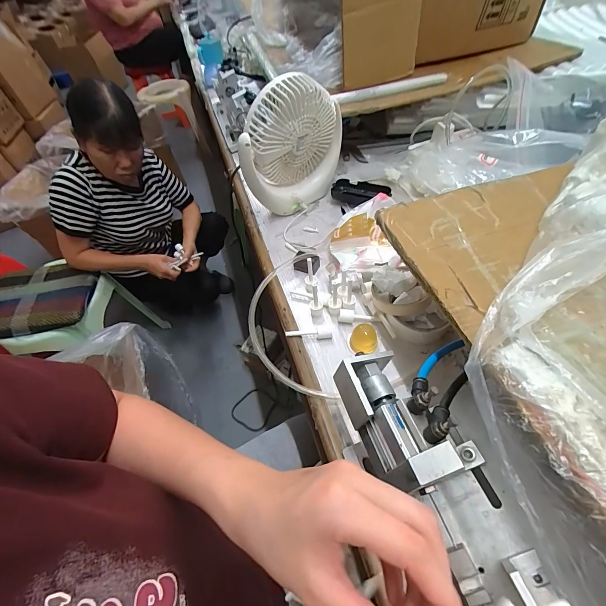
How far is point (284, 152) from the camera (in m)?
0.53
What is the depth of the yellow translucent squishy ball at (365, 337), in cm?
41.7
